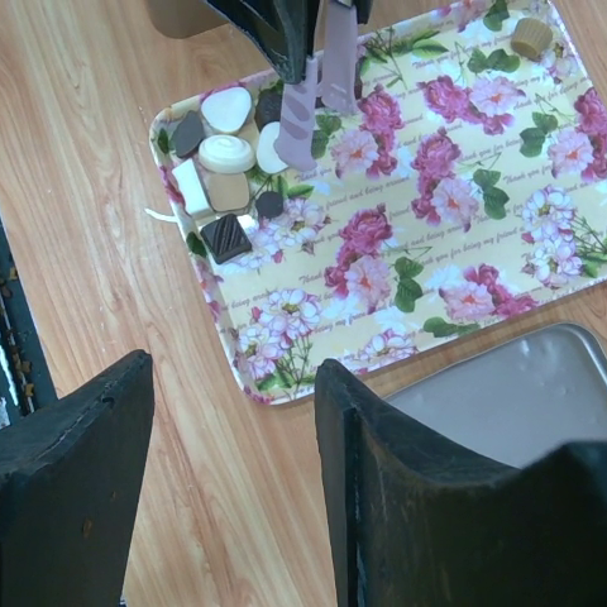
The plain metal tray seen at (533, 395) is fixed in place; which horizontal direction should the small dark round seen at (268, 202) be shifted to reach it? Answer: Right
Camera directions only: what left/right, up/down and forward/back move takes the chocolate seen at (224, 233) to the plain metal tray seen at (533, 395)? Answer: Right 20.2 centimetres, down 10.6 centimetres, back 0.1 centimetres
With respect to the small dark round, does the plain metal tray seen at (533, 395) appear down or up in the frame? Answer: Down
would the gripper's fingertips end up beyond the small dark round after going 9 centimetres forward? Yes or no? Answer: No
